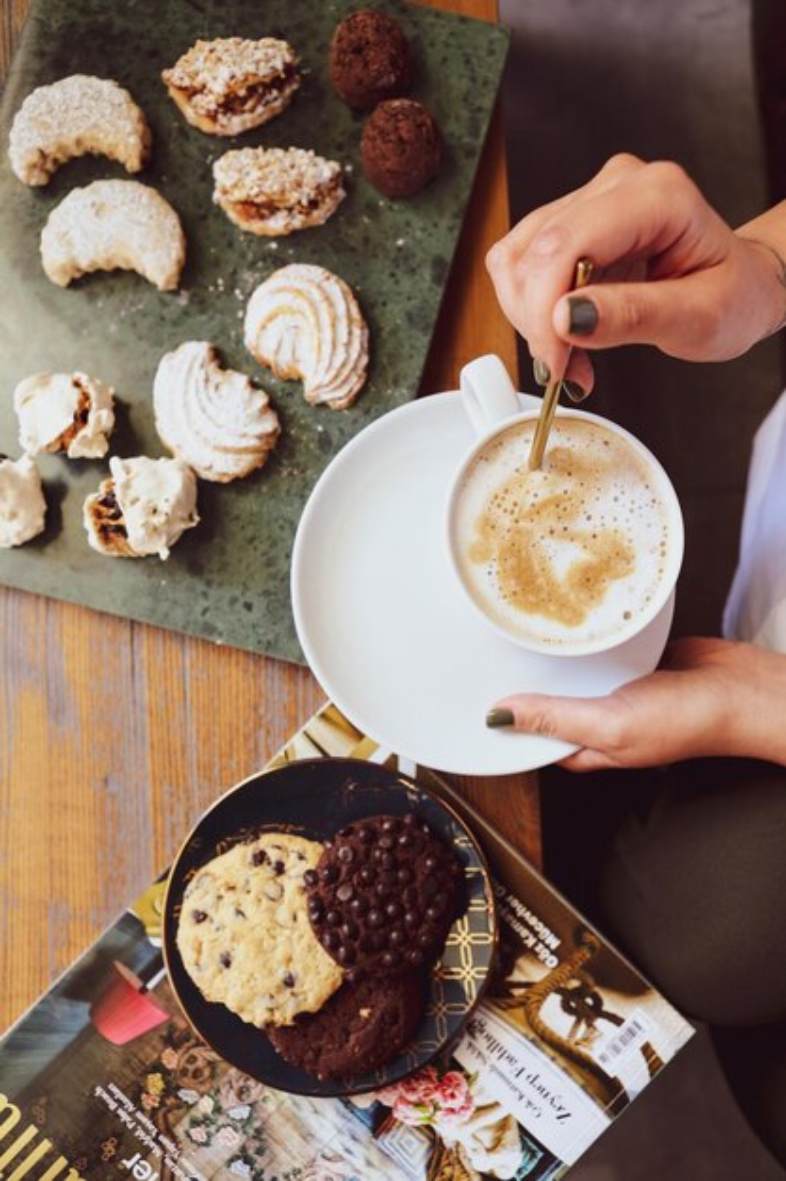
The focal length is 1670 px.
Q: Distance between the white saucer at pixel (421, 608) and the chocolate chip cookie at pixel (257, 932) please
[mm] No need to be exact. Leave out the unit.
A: 160
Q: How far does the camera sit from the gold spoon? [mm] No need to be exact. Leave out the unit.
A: 661
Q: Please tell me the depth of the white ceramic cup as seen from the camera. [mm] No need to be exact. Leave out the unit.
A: 698
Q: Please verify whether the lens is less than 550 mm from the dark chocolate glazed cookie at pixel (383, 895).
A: No
